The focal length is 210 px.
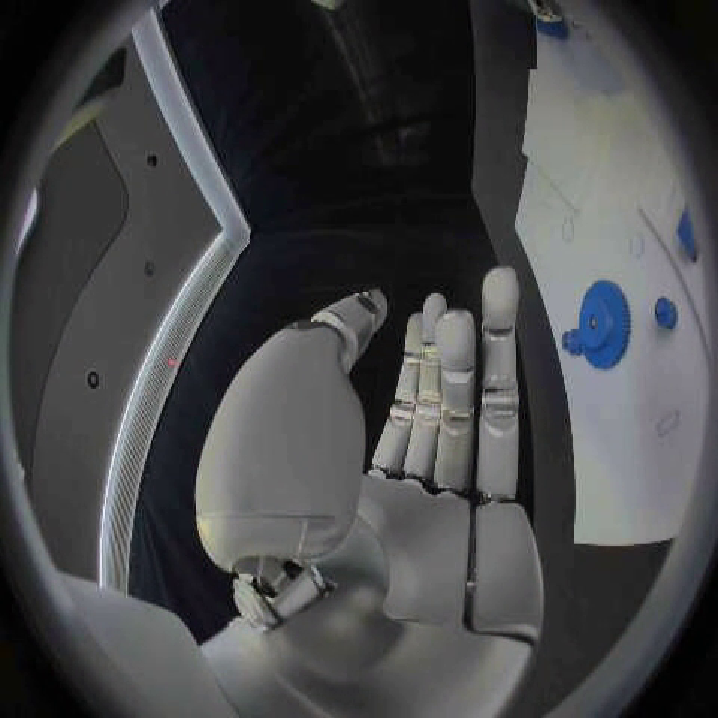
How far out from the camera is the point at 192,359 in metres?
0.89

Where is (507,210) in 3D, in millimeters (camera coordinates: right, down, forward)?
(283, -234, 292)

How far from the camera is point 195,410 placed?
75.0 cm

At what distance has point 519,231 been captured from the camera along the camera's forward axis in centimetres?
26.2

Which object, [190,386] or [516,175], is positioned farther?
[190,386]

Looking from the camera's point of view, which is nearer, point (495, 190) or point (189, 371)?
point (495, 190)

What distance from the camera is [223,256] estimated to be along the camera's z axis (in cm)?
111.9

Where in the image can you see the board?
(597, 151)

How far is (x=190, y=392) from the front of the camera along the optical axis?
80.0cm

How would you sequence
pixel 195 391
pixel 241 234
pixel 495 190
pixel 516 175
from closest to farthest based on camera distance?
1. pixel 516 175
2. pixel 495 190
3. pixel 195 391
4. pixel 241 234

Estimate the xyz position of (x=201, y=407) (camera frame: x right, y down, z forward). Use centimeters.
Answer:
(-73.0, 17.1, 74.6)

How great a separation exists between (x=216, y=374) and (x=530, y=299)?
1093 millimetres

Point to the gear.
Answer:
(603,323)

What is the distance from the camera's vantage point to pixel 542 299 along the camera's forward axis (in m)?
0.22

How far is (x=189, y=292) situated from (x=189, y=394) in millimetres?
517

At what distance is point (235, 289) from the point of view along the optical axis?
1.03 m

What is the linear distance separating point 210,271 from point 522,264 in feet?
4.95

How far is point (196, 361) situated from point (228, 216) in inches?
33.48

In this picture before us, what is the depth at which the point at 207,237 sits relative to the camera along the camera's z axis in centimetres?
102.9
